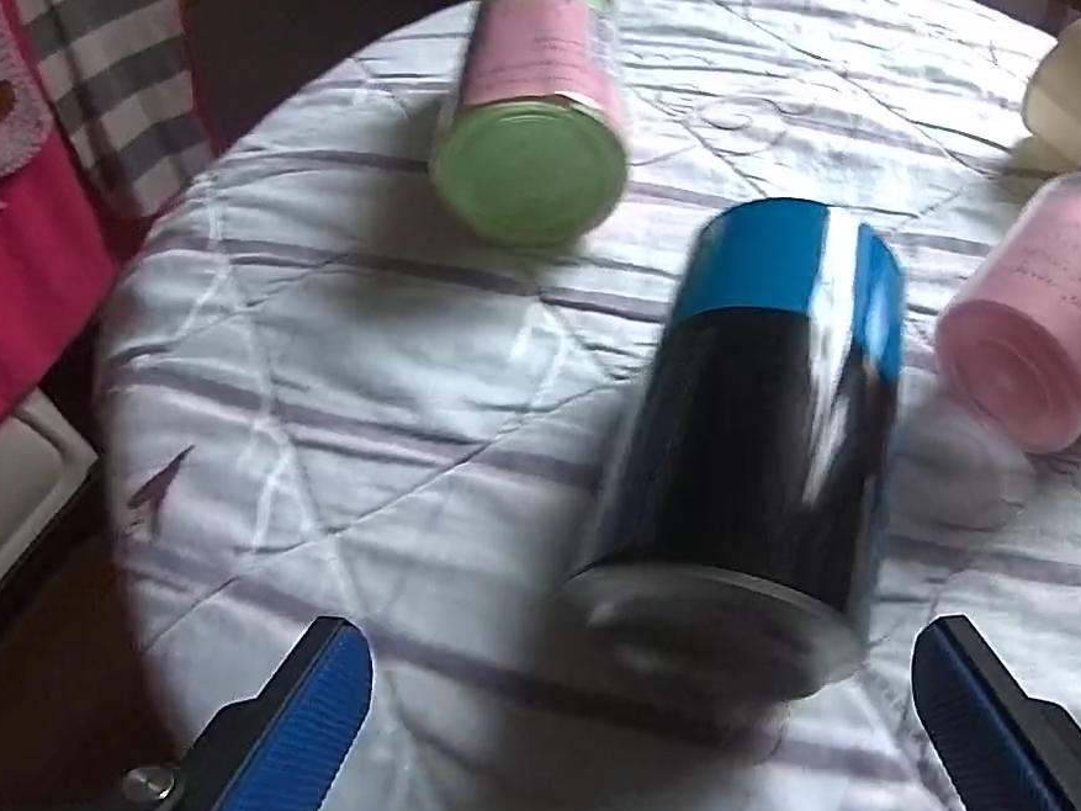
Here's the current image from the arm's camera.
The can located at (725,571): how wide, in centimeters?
5.6 cm
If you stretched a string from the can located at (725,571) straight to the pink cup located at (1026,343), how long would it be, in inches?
4.3 in
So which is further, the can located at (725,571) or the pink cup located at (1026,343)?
the pink cup
